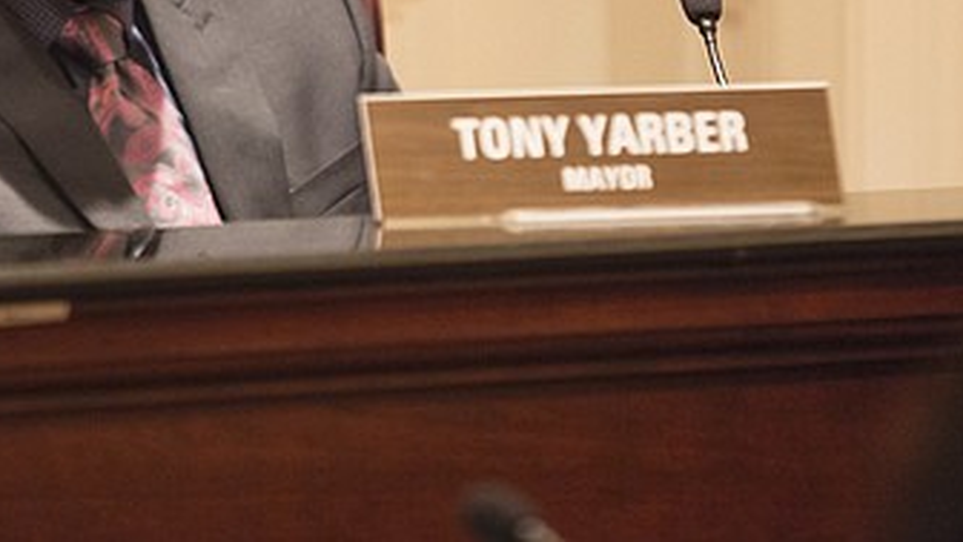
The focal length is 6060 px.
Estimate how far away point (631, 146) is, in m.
3.926
